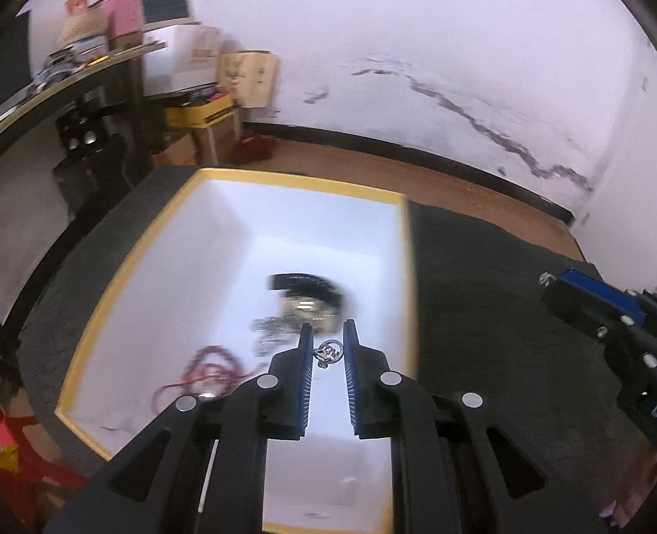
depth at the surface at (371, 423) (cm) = 6.4
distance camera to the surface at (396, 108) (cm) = 125.4
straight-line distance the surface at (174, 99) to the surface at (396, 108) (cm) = 114.8
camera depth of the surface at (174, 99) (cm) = 80.9
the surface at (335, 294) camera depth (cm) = 28.1
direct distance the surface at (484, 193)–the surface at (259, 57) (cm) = 153.6
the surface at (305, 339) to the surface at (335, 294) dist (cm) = 17.7
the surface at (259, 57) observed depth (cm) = 104.2
